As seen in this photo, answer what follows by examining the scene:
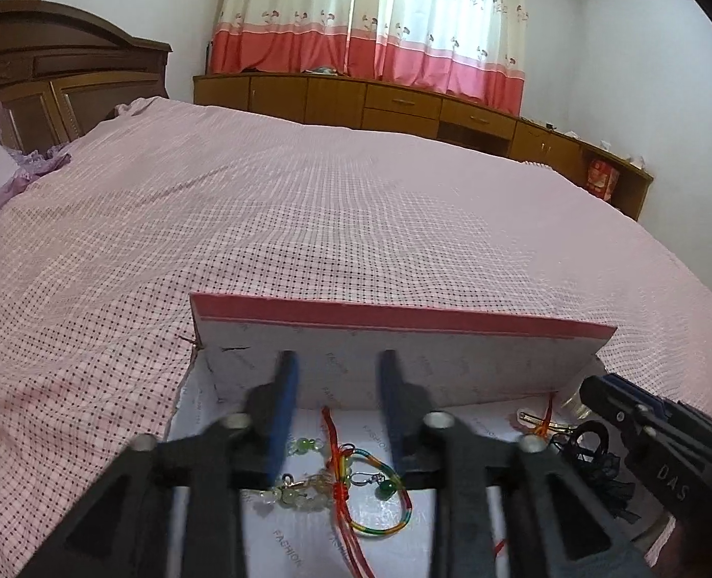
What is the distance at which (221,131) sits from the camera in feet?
2.364

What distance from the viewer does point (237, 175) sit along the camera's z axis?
49.5 cm

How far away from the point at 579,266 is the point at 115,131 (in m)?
1.018

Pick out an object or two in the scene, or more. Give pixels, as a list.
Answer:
- dark wooden headboard (34, 77)
- black feathery ornament (596, 453)

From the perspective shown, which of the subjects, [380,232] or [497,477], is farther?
[380,232]

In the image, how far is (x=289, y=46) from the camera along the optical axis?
170.2 cm

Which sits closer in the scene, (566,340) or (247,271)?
(566,340)

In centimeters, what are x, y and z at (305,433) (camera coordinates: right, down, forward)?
(-2.8, 8.4, 16.7)

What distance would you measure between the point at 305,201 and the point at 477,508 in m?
0.427

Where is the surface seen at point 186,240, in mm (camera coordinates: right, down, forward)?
(-186, -54, 307)

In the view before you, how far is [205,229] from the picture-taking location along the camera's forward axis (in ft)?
1.090

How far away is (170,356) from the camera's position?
18.2 centimetres

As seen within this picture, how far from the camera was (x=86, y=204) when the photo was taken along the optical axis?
33.2cm

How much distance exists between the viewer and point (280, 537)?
0.115m

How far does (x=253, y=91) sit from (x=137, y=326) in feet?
6.231

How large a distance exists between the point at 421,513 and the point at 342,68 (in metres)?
2.409

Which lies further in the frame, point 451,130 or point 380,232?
point 451,130

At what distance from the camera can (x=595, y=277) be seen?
387 millimetres
